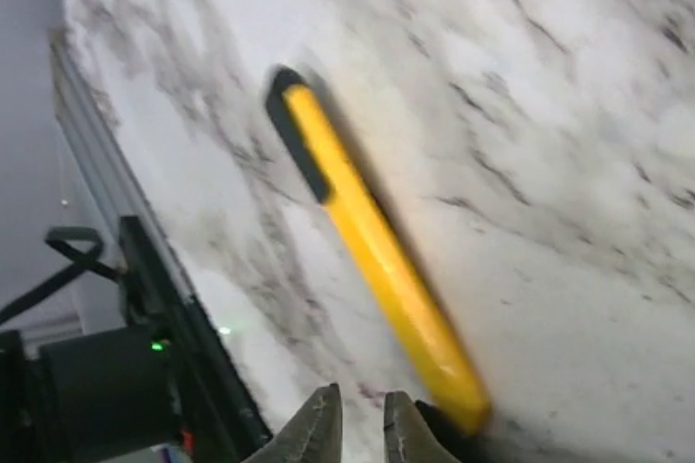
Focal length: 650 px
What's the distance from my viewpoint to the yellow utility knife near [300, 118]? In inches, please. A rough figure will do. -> Roughly 6 in.
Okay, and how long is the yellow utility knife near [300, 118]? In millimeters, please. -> Maybe 101 mm.
